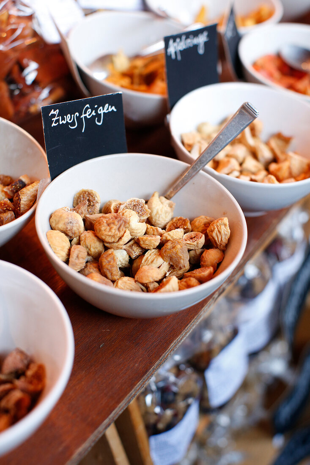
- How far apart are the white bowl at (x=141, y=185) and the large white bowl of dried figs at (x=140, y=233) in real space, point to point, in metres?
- ~0.074 m
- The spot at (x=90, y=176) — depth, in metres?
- ~0.533 m
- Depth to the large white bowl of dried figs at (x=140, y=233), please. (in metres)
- ~0.504 m
